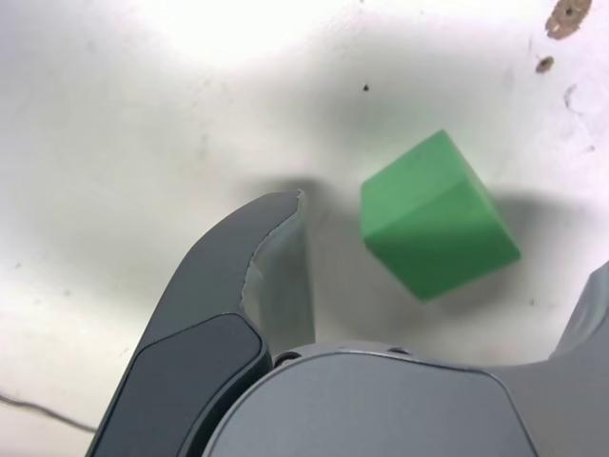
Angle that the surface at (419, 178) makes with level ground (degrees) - 90 degrees
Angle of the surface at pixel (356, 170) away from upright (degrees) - 90 degrees
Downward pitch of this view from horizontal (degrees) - 53 degrees
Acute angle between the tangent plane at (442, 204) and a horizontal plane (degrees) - 10 degrees
